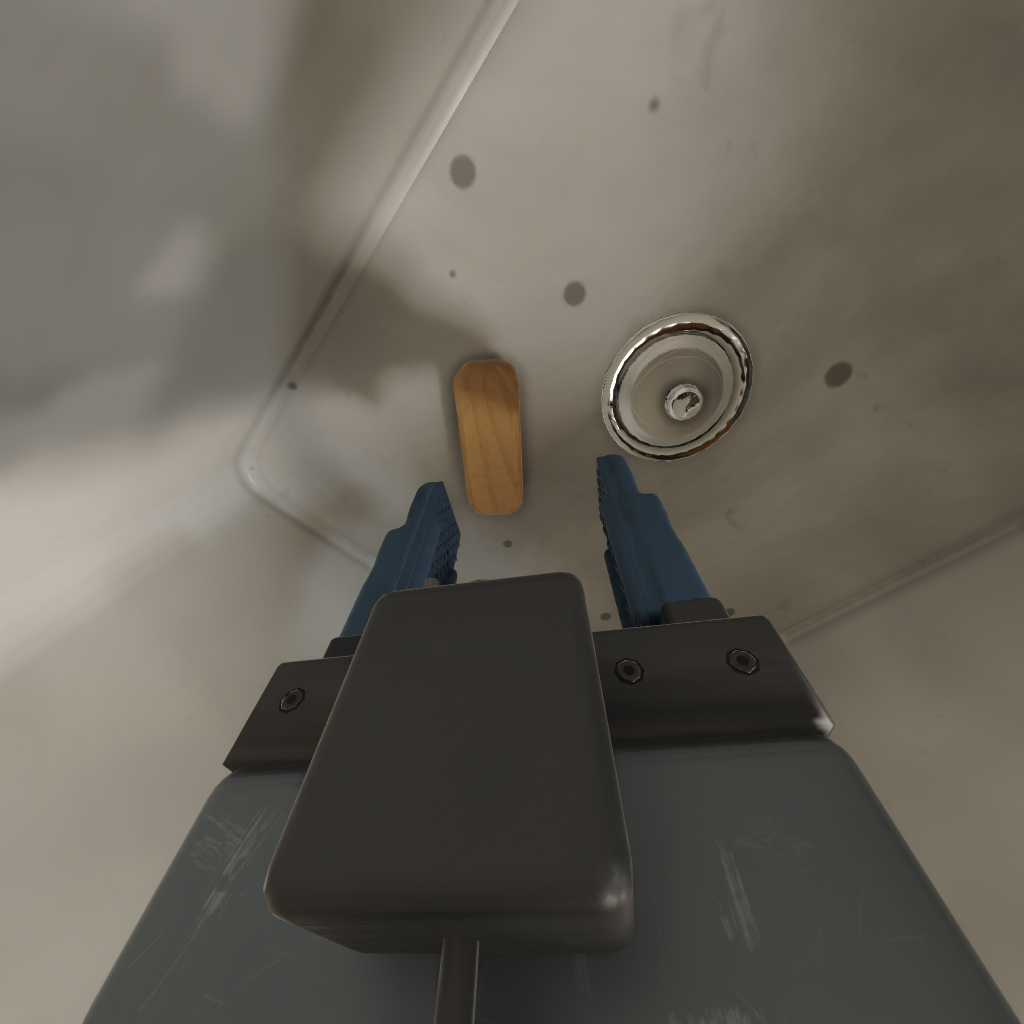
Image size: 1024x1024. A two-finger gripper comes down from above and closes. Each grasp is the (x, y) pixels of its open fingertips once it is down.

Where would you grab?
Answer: [[450, 432], [538, 430]]

